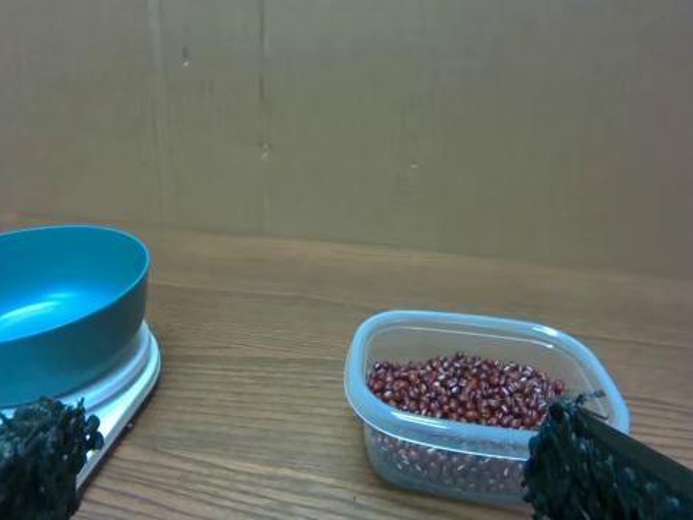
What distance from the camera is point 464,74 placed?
533mm

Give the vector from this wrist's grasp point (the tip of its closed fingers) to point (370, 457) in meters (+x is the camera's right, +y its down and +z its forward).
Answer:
(0.021, 0.090, 0.202)

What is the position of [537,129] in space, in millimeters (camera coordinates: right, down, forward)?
(218, -150, 549)

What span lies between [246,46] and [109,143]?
0.232m

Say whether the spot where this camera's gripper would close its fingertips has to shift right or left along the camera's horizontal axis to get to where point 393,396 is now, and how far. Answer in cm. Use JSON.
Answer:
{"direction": "right", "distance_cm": 3.7}

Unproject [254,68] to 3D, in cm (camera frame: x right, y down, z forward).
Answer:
(-11.0, -22.9, 55.2)

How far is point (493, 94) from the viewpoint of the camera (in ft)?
1.767

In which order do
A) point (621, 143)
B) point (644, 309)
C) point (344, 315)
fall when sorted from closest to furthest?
point (344, 315), point (644, 309), point (621, 143)

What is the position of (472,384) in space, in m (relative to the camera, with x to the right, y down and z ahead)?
(0.081, 0.081, 0.309)

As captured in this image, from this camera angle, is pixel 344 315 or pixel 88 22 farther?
pixel 88 22

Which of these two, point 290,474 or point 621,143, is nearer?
point 290,474

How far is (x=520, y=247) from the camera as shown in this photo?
608 mm

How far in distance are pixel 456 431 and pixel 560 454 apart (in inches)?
6.33

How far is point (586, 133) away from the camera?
0.545 m

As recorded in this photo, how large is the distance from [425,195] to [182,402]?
0.381 metres

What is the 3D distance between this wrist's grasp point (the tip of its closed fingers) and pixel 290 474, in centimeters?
22.9

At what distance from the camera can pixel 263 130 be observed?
58.1 centimetres

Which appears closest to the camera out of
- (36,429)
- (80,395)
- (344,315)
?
(36,429)

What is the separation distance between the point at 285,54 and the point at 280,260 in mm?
244

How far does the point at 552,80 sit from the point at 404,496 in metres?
0.458

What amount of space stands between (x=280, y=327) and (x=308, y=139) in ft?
0.830

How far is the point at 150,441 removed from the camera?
31.1 centimetres

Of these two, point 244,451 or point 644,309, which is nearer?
point 244,451

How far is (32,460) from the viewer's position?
0.075m

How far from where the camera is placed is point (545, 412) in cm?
29.4

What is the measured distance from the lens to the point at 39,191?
64.8cm

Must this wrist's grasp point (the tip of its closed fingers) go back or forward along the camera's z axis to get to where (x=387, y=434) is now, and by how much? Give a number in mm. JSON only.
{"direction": "forward", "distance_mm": 158}
